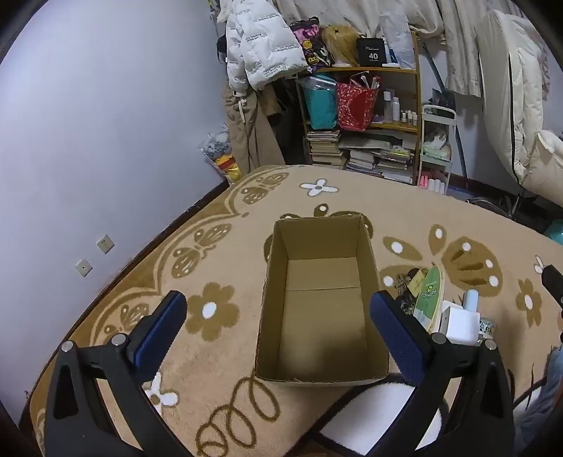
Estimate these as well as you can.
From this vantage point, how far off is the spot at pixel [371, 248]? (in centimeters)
27.7
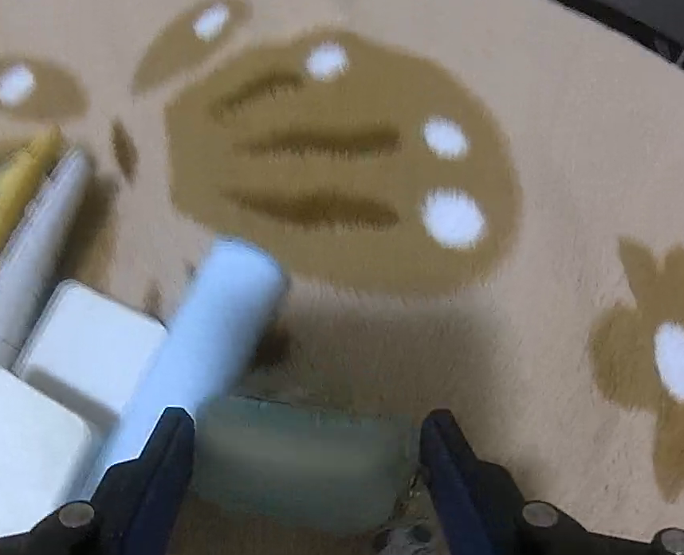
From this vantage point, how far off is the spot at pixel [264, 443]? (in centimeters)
11.0
